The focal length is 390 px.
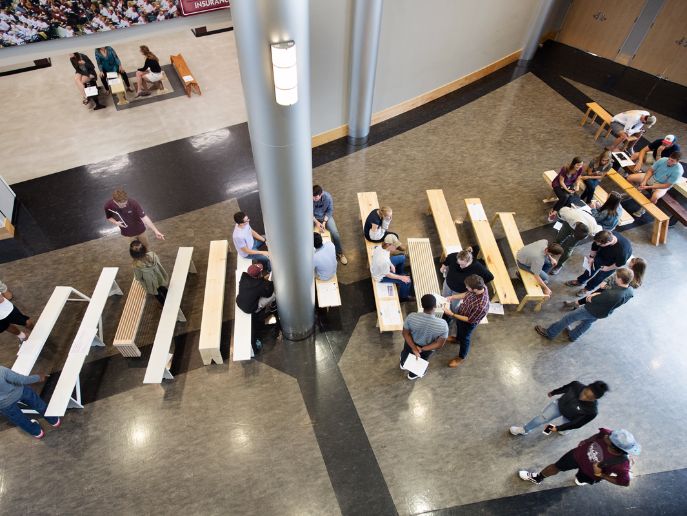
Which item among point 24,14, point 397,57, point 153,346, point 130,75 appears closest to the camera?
point 24,14

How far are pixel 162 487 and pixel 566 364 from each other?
5.25m

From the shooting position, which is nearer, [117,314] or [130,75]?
[117,314]

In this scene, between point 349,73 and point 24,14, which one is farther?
point 349,73

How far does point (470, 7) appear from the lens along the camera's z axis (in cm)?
898

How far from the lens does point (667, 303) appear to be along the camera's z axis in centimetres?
613

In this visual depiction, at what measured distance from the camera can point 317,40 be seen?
692 centimetres

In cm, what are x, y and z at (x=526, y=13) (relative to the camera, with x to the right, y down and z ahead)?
(485, -652, 1064)

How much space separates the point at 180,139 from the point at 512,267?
7421 mm

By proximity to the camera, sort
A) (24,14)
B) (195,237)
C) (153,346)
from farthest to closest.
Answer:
(195,237) → (153,346) → (24,14)

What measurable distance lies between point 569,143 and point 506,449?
7.07 m

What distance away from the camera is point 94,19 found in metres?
4.15

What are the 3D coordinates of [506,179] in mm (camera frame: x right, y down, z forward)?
(3273, -1590, 8048)

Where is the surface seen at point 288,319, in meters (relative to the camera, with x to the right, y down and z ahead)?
(-0.73, 0.81, 5.16)

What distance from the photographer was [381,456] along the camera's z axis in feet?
15.0

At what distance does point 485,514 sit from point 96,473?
431 centimetres

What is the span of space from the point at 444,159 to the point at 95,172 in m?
7.31

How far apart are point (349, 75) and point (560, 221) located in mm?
4741

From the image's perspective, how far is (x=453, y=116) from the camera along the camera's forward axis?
31.5 ft

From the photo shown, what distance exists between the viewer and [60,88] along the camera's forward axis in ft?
33.4

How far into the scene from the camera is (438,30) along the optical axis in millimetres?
8774

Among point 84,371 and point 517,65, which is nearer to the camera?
point 84,371

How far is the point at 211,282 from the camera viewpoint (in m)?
5.57
